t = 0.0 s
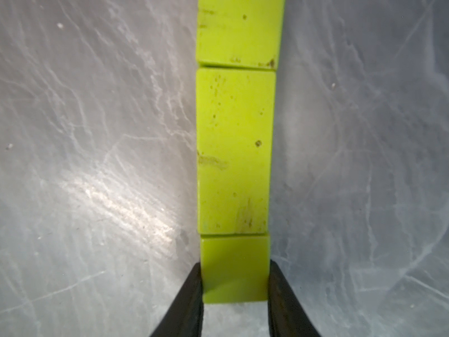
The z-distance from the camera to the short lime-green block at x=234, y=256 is 8.2 cm.
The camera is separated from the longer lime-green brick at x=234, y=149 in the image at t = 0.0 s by 7.2 cm.
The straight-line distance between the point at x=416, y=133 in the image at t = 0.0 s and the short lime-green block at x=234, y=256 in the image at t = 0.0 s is 10.3 cm.
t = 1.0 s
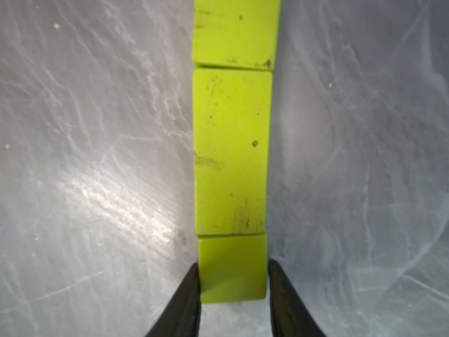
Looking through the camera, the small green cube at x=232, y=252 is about 8.1 cm away.
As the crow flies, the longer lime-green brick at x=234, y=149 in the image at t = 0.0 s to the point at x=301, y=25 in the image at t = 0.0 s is 5.9 cm.
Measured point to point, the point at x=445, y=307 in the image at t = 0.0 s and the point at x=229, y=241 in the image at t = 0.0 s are 14.1 cm apart.
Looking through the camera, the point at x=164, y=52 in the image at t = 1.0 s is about 8.0 cm away.
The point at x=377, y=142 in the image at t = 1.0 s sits 8.7 cm from the camera.
